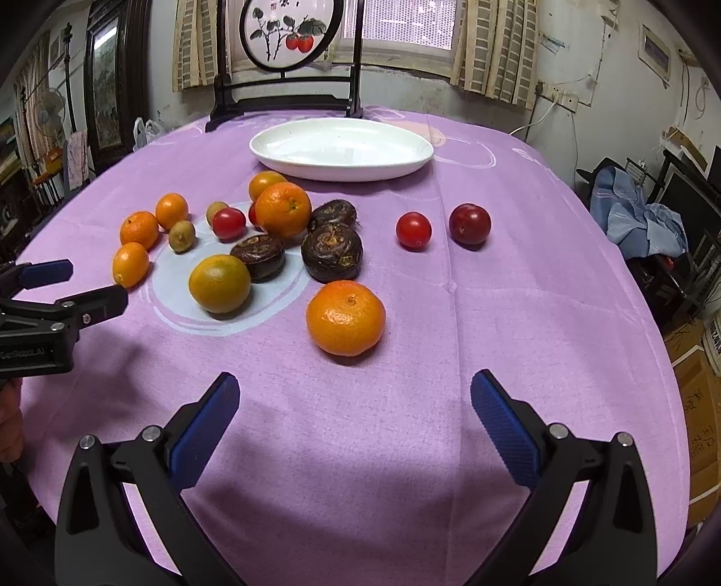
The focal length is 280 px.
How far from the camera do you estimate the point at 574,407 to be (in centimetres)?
12.5

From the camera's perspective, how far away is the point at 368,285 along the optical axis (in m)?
0.196

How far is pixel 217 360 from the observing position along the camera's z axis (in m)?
0.147

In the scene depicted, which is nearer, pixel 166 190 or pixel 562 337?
pixel 562 337

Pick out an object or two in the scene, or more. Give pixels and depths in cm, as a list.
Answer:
- dark red plum (470, 223): 22.1 cm
- red tomato (412, 230): 21.7 cm
- orange mandarin (345, 318): 13.9 cm

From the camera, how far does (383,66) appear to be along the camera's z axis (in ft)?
2.808

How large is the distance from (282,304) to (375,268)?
0.243 feet

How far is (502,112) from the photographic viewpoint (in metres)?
0.868

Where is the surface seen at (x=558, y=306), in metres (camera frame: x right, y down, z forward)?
(0.165, 0.010, 0.185)

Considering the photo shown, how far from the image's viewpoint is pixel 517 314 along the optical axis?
180 mm

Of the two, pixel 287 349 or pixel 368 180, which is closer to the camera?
pixel 287 349

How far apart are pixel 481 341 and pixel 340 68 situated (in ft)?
4.059

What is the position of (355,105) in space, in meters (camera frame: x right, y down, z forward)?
(-0.004, -0.408, 0.497)

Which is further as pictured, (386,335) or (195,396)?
(386,335)

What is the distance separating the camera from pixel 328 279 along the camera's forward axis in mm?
192

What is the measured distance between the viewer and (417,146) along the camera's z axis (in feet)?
1.222

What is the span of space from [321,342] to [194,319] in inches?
3.70

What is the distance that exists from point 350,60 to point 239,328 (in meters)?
1.216
